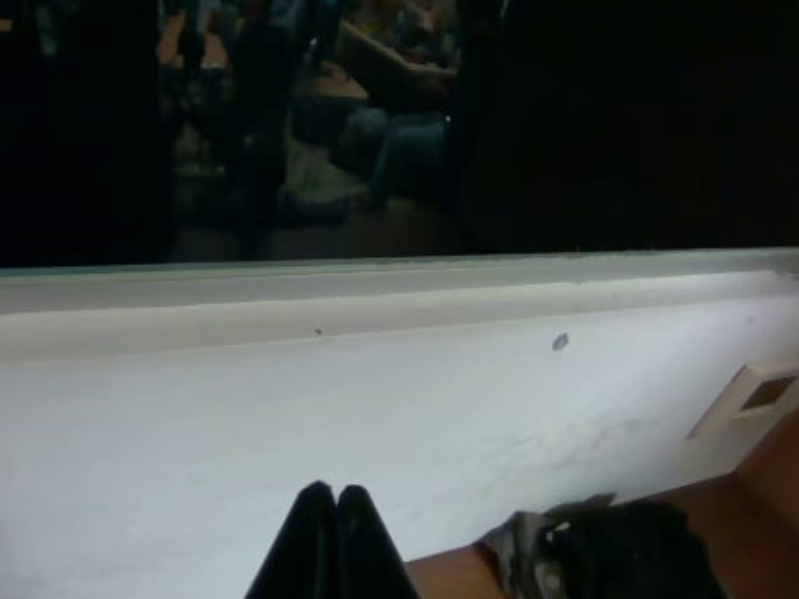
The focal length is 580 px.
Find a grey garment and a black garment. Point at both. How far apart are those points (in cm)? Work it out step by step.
Grey garment: pixel (529, 573), depth ≈ 65.9 cm
Black garment: pixel (630, 553), depth ≈ 65.4 cm
Offset across the image ≈ 11.5 cm
Depth offset = 65.9 - 65.4 = 0.5 cm
Total distance = sqrt(offset across the image^2 + depth offset^2) = sqrt(11.5^2 + 0.5^2) = 11.5 cm
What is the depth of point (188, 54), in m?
0.314
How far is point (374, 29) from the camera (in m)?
0.343
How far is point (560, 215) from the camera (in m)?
0.491
